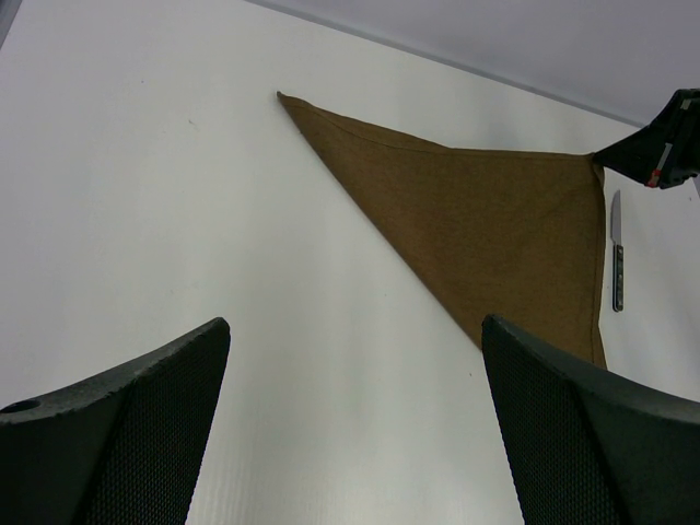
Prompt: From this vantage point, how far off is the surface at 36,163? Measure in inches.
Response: Close to 16.1 inches.

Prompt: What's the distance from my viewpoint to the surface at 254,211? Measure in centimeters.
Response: Estimated at 47.3 centimeters.

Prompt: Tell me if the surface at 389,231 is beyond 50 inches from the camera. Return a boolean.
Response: False

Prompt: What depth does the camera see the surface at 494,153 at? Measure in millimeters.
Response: Approximately 633 millimeters.

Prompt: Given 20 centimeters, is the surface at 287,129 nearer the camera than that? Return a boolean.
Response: False

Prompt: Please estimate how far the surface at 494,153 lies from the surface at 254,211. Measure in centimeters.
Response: I get 37.1 centimeters.

